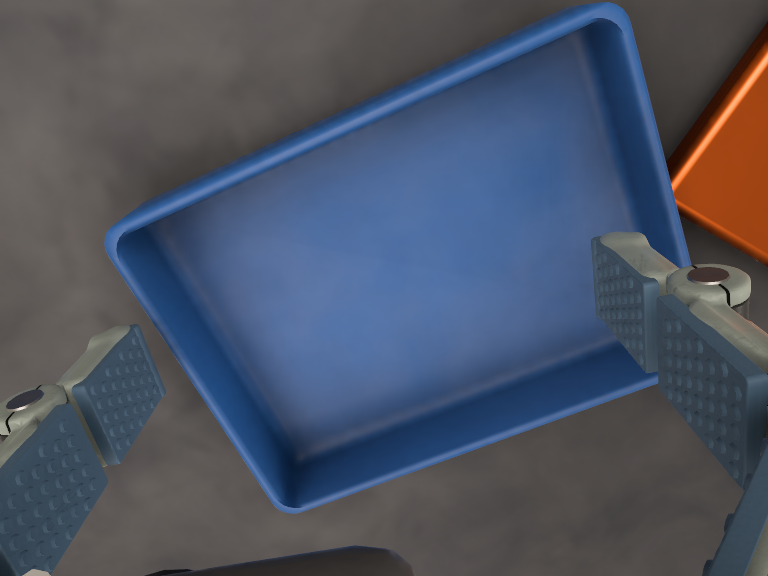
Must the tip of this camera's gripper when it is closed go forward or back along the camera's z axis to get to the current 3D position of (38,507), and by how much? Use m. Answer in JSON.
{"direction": "back", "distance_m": 0.050}

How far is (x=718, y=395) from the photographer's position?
11.0cm

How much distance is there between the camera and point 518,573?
27.4 cm

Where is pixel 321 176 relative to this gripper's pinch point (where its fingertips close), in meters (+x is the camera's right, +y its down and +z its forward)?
(-0.016, -0.047, 0.025)

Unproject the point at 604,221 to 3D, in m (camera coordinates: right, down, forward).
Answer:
(0.075, -0.023, 0.205)

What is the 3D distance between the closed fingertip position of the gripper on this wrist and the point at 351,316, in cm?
4.6

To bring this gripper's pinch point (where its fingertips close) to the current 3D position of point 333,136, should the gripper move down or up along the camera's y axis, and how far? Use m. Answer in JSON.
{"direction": "up", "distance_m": 0.052}

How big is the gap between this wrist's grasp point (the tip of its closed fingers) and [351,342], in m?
0.051

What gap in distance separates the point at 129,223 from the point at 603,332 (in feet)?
0.542

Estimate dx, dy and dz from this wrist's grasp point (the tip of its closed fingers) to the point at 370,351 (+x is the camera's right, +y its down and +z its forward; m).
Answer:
(0.000, 0.013, 0.051)

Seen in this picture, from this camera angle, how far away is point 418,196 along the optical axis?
0.200m

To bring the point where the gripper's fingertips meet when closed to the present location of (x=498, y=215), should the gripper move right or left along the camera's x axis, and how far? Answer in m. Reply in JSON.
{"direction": "right", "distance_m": 0.043}

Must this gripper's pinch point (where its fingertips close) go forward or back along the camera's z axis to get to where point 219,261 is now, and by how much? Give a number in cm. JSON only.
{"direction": "forward", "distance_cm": 3.6}

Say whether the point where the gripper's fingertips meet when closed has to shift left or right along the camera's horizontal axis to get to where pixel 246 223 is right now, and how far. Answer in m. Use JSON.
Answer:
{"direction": "left", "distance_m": 0.041}

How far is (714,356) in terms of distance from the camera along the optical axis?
108 mm

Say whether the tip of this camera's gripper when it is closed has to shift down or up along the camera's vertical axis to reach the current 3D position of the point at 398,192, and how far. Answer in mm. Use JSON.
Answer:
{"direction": "up", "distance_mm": 42}

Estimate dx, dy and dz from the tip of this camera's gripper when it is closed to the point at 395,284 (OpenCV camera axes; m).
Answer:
(0.009, -0.012, 0.041)

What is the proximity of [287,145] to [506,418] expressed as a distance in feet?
0.390

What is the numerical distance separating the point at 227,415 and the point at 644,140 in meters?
0.155

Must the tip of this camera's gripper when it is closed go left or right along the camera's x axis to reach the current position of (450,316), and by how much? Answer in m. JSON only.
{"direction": "right", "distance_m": 0.029}
